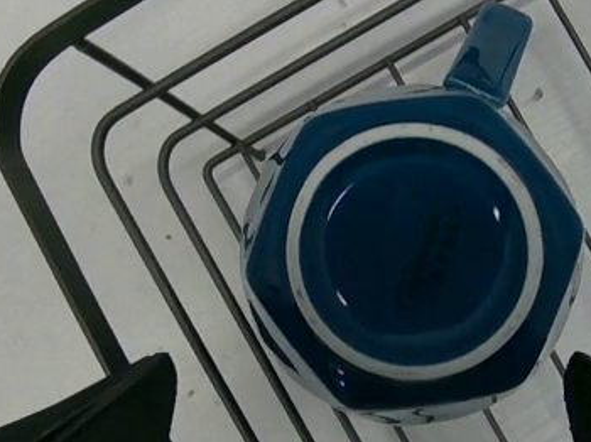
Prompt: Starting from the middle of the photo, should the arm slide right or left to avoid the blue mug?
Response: left

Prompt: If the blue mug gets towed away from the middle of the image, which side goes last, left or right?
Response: left

